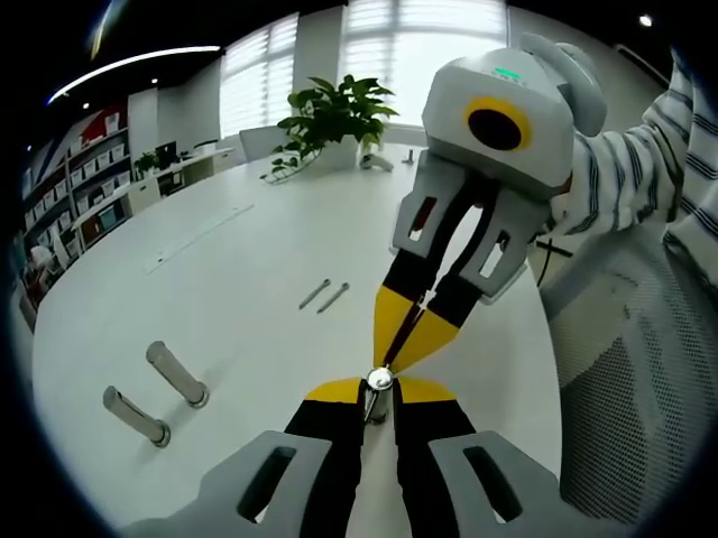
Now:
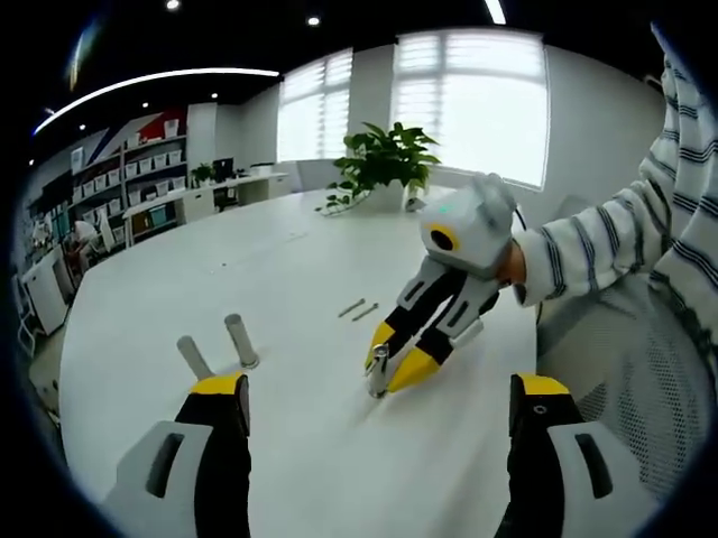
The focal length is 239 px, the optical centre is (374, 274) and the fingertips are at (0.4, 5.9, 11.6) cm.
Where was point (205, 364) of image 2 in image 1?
[144, 415]
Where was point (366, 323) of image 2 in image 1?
[336, 312]
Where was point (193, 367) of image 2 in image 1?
[131, 422]
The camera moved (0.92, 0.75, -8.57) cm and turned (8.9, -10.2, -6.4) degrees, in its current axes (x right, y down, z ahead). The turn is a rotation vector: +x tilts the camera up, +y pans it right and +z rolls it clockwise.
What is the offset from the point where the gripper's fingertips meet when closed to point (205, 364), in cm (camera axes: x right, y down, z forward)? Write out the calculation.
In image 1: (144, 415)
Lens distortion: too large to triangulate
Estimated depth ≈ 18.7 cm
Right of the camera ≈ -17.5 cm
Down from the camera ≈ 9.4 cm
Offset = (right, down, depth) - fingertips = (-17.5, 9.4, 18.7) - (0.4, 5.9, 11.6) = (-17.9, 3.5, 7.1) cm
Between the fingers? no
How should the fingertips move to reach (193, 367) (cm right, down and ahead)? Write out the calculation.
In image 1: (131, 422)
Lens distortion: too large to triangulate
Estimated depth ≈ 17.2 cm
Right of the camera ≈ -18.0 cm
Down from the camera ≈ 9.2 cm
Offset = (right, down, depth) - fingertips = (-18.0, 9.2, 17.2) - (0.4, 5.9, 11.6) = (-18.4, 3.3, 5.6) cm
Between the fingers? no
